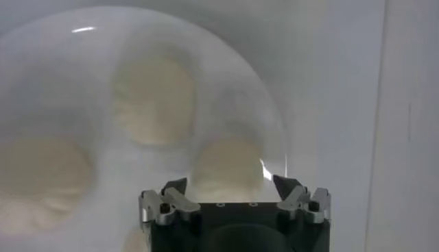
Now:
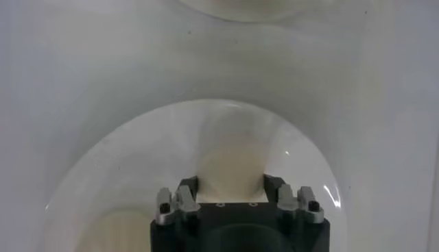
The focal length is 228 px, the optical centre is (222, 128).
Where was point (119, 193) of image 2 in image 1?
[30, 117]
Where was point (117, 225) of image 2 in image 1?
[31, 153]
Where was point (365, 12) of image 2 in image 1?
out of view
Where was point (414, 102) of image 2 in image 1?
[357, 34]
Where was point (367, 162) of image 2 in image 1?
[311, 94]
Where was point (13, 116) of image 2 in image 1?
out of view
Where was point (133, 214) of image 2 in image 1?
[50, 141]
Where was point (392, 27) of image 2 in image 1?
out of view
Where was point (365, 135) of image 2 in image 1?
[309, 67]
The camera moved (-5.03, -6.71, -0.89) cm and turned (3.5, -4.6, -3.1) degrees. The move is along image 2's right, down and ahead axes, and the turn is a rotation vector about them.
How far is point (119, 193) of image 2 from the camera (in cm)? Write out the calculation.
Same point in image 1: (30, 117)
Lens distortion: small
Corrected for the turn = (30, 117) rotated by (-3.5, 4.6, 3.1) degrees = (60, 122)
Shift in y = 122 - 193 = -71 px
Pixels from centre = 122 - 128 = -6 px
Depth = (focal length * move down - pixels from centre * move ahead) / shift = (228 * (-6.71) - (-6) * (-0.89)) / (-71) = (-1529.88 - 5.34) / (-71) = -1535.22 / (-71) = 21.6 cm
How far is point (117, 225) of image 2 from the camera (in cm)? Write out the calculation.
Same point in image 1: (31, 153)
Lens distortion: small
Corrected for the turn = (31, 153) rotated by (-3.5, 4.6, 3.1) degrees = (58, 156)
Shift in y = 156 - 225 = -69 px
Pixels from centre = 156 - 128 = 28 px
Depth = (focal length * move down - pixels from centre * move ahead) / shift = (228 * (-6.71) - 28 * (-0.89)) / (-69) = (-1529.88 - (-24.92)) / (-69) = -1504.96 / (-69) = 21.8 cm
